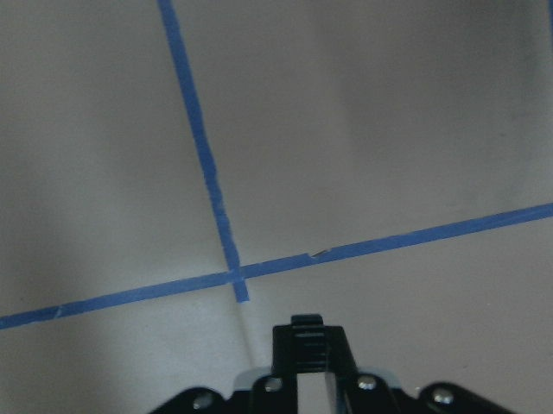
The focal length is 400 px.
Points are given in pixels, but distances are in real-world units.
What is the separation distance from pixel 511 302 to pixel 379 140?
0.157m

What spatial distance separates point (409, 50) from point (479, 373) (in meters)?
0.246

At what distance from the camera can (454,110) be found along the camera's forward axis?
0.269 meters

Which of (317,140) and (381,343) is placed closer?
(317,140)

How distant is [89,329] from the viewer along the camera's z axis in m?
0.307

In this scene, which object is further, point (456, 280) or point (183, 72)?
point (456, 280)

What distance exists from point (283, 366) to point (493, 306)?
23.4 centimetres

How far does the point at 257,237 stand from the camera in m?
0.289

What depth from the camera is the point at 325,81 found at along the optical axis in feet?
0.874

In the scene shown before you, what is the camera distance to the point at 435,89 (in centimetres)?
26.6

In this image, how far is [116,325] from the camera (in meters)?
0.306

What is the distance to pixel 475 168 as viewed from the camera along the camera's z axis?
0.276m

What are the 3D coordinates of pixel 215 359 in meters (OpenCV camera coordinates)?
(-0.048, 0.118, 0.310)

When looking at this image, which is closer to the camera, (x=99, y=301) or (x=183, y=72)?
(x=183, y=72)

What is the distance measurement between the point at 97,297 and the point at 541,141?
0.335 metres

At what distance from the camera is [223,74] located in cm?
26.7

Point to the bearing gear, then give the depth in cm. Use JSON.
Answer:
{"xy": [308, 329], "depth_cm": 14.7}

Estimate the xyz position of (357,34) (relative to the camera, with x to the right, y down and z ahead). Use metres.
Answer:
(0.051, -0.112, 0.260)
